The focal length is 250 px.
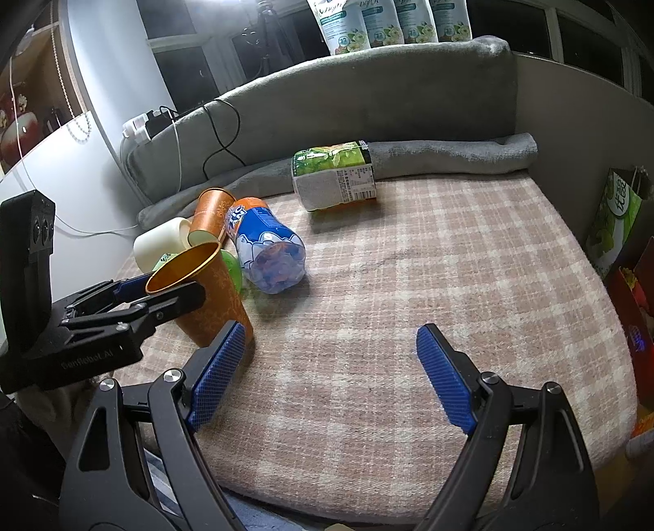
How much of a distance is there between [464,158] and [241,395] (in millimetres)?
370

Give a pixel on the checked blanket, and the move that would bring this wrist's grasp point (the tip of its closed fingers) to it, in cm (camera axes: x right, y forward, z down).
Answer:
(409,286), offset (7.0, 8.3, -1.2)

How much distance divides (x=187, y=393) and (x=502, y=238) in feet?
0.914

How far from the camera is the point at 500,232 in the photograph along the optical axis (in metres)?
0.221

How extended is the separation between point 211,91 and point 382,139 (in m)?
0.999

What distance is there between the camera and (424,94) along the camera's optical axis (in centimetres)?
28.7

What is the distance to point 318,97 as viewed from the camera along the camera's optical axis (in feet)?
1.056

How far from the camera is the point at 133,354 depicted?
8.6 centimetres

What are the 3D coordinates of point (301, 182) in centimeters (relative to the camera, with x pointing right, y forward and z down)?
(-3.2, 28.3, -8.8)

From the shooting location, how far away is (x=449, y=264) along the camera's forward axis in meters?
0.216

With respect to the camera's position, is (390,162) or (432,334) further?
(390,162)

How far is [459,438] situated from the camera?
112mm

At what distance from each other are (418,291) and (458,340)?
0.189 ft

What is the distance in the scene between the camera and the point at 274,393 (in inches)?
6.77

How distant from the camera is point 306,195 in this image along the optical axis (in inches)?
11.46

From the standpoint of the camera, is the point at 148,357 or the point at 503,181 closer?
the point at 148,357

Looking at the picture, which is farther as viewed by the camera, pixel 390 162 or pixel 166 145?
pixel 166 145

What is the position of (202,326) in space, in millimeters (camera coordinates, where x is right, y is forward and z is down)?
(-91, 161, 49)
